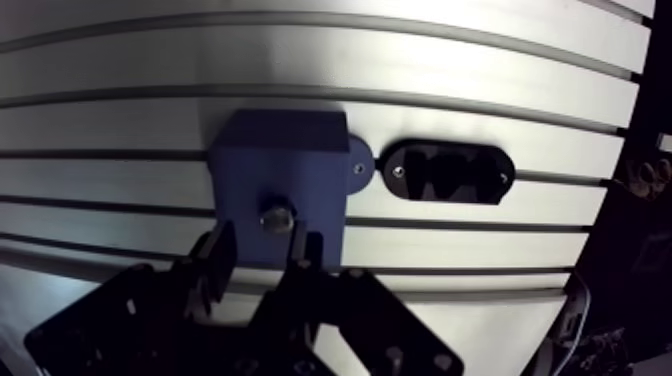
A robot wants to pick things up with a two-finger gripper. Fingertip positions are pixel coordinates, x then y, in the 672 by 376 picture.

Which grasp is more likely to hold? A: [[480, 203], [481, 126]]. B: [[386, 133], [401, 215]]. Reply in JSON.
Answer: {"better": "A", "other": "slips"}

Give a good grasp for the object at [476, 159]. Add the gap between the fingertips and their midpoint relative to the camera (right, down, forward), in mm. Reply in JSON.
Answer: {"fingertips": [[452, 211], [465, 118]], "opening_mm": 74, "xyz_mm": [92, -22, 266]}

